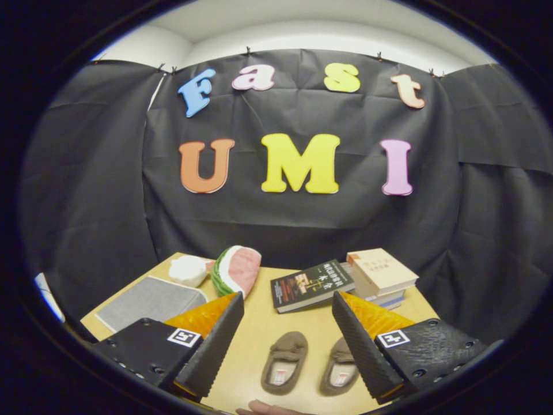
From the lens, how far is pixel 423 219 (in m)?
0.726

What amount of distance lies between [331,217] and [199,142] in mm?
810

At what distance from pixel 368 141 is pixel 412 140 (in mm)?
253

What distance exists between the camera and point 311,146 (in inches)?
31.61

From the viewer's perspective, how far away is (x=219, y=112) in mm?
847

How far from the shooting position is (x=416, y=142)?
684mm

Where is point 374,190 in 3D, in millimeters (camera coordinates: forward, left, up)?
(763, -443, 92)

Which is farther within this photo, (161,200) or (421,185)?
(161,200)

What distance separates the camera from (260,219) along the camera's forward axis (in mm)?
875

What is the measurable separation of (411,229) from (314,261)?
53.6 cm

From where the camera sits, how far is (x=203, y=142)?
2.884 feet

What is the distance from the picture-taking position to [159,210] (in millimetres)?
976

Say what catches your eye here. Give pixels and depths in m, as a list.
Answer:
- light wooden table (261,334): 0.392 m
- watermelon-slice plush (237,270): 0.576 m
- dark-covered book (311,284): 0.534 m

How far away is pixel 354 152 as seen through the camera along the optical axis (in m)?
0.773

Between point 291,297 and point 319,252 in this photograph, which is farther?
point 319,252

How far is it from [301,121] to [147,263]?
50.85 inches

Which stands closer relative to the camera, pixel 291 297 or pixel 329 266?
pixel 291 297

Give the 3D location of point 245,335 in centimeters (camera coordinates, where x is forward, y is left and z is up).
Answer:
(38.5, 9.8, -40.0)
